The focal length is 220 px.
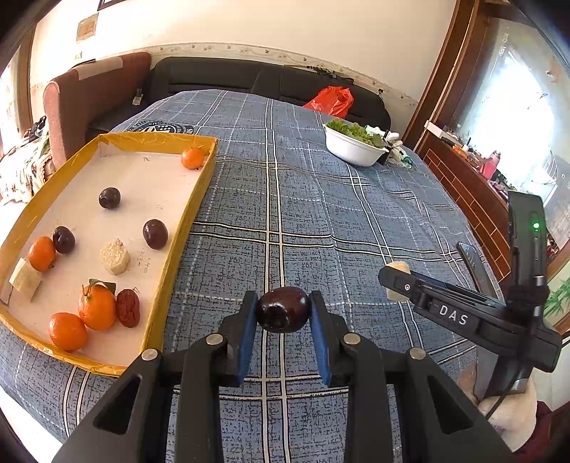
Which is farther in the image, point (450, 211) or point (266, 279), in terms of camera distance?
point (450, 211)

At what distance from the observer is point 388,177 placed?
41.9 centimetres

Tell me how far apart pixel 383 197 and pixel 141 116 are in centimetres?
56.5

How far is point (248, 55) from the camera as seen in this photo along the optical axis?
47.74 inches

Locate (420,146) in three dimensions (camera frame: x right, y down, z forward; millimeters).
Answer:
(1010, -691, 1284)

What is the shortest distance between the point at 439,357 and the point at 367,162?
0.368 metres

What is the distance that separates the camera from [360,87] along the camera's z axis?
1.304 metres

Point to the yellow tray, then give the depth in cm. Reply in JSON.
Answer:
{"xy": [178, 242], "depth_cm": 16.9}

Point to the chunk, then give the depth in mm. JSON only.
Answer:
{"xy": [397, 265], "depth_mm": 184}

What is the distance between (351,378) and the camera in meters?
0.062

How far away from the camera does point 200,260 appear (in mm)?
200

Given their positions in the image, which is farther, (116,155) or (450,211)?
(450,211)

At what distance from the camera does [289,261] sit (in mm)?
228

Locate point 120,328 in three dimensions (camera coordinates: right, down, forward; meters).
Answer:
(-0.131, 0.071, 0.128)

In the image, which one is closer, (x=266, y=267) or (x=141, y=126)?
(x=266, y=267)

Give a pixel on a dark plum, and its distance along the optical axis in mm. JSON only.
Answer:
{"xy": [283, 312], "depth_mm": 107}

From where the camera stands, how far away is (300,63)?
4.189ft

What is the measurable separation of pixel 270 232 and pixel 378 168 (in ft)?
1.094

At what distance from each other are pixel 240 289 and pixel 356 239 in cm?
16.5

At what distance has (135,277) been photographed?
165mm
